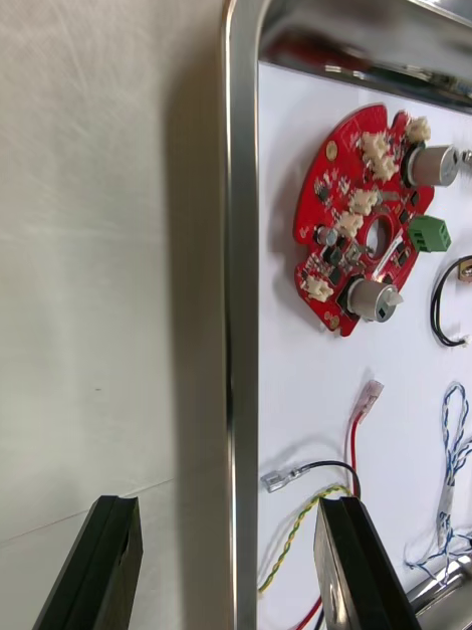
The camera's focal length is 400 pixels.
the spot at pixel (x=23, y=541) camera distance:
132 mm
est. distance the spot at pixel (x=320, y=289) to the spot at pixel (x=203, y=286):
48 mm
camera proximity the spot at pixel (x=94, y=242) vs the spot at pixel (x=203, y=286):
The spot at pixel (x=94, y=242)
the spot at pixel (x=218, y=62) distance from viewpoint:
133 mm
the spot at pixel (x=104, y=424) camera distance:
140 mm
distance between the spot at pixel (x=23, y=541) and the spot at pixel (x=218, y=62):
176 mm
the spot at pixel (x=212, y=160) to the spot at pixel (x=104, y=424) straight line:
102 mm
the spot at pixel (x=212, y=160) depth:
142 mm
